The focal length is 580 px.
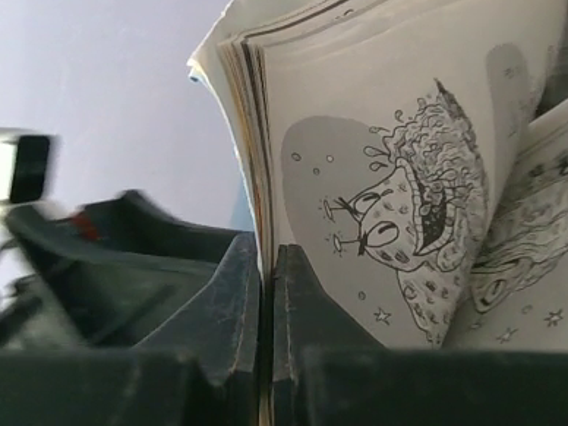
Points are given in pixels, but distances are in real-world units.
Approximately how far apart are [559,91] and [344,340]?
288 millimetres

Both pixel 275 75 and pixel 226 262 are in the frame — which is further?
pixel 275 75

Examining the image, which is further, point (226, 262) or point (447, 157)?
point (447, 157)

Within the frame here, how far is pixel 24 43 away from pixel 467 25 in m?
0.676

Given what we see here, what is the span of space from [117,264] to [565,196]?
0.227 m

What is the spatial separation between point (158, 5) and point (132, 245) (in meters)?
0.513

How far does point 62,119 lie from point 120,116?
0.077 meters

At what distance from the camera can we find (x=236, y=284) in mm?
107

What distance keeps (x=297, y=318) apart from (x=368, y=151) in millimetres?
108

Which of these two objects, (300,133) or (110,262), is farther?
(110,262)

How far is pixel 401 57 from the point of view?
7.96 inches

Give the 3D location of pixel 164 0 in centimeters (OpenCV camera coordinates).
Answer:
(-16.6, -29.5, 77.8)

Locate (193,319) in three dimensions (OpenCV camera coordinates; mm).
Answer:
(-14, 17, 90)

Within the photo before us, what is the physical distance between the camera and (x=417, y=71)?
207mm

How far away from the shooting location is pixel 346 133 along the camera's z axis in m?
0.185

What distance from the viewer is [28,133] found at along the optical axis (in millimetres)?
330

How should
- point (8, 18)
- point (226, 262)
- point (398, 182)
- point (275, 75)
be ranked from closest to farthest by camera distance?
point (226, 262) → point (275, 75) → point (398, 182) → point (8, 18)

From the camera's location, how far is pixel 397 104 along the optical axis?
7.85 inches

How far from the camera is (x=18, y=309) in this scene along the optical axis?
327 mm

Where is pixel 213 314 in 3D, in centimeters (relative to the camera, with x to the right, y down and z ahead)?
(-1.1, 1.6, 9.3)

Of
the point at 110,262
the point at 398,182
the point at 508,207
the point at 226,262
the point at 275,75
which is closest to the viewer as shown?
the point at 226,262

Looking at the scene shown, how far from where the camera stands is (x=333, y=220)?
0.577 ft

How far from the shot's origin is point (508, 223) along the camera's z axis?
311 mm
